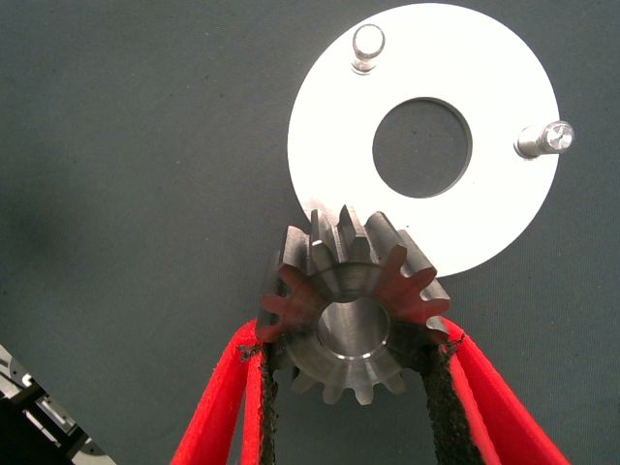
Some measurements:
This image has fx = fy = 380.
Prompt: Distance of the spot at pixel 98,418 from camera < 18 cm? True or false?
Response: false

Prompt: Which one is closer to the lens, the disc at pixel 503,209 or the spot at pixel 105,387, in this image? Reply in plain English.
Response: I'd say the disc at pixel 503,209.

Prompt: Looking at this photo, what's the depth of the spot at pixel 81,267? Reply in plain English.
Response: Its depth is about 22 cm.

Prompt: Estimate depth: the spot at pixel 243,373. Reply in plain English.
Response: Somewhere near 8 cm.

Prompt: How far away from the viewer does the spot at pixel 39,35 sit? Reply in plain English.
Response: About 20 cm from the camera.

Prompt: Distance between the disc at pixel 503,209 and the spot at pixel 98,418 please
Reply in plain English.
Response: Somewhere around 27 cm.

Prompt: the camera and the spot at pixel 252,303 less than 9 cm apart? True or false?
Response: false

Prompt: From this vantage point, how far off is the spot at pixel 571,282? Reply in plain English.
Response: Roughly 20 cm.

